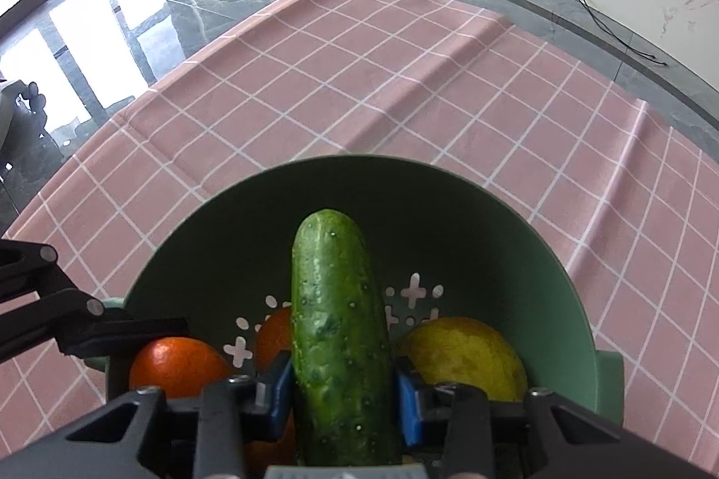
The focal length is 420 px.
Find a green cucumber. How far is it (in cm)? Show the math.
Pixel: (338, 323)
Opposite edges: (291, 341), (388, 334)
Span in the image = √((388 - 291)² + (341 - 334)²) = 97 px
Real span ≈ 3.2 cm
Distance from the camera = focal length × real span / span in the image = 420 × 3.2 / 97 = 13.9 cm
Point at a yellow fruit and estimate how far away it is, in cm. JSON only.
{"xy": [464, 357], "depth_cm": 16.8}
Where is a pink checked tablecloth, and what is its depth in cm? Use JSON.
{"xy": [407, 71], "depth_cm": 32.6}
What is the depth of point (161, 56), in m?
1.03
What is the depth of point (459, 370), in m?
0.17
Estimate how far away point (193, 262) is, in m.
0.19
